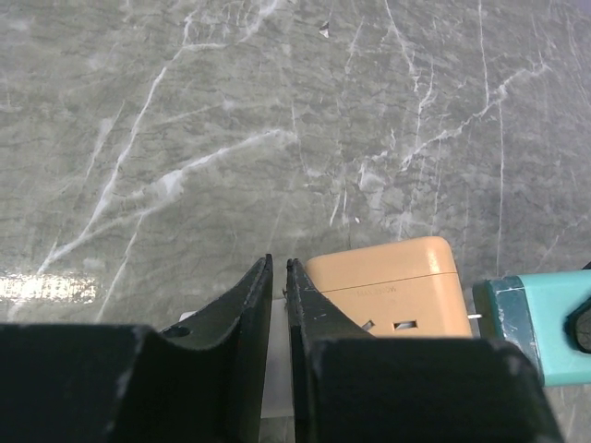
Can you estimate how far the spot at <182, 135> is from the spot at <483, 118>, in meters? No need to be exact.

about 0.30 meters

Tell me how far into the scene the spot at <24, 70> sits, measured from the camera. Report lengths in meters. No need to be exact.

about 0.18 meters

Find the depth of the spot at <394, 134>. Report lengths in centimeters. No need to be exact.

about 29 centimeters

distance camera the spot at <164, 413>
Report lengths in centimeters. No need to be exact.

about 4 centimeters

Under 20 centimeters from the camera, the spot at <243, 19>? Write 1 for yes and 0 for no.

0

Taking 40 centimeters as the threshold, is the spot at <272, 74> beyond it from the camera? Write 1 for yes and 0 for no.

0

